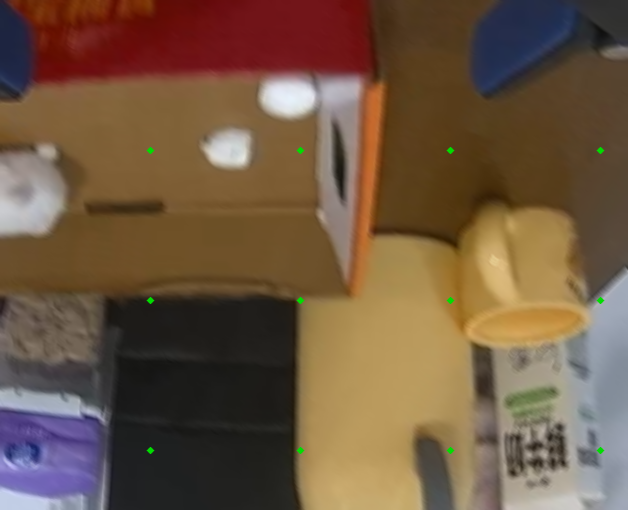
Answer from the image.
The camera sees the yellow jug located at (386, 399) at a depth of 47 centimetres.
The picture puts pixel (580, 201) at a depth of 47 centimetres.
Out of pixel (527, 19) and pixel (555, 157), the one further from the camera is pixel (555, 157).
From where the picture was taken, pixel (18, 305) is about 61 centimetres away.
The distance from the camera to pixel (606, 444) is 72 centimetres.
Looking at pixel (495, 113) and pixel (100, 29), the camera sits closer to pixel (100, 29).
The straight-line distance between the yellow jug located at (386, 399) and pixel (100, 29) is 32 centimetres.
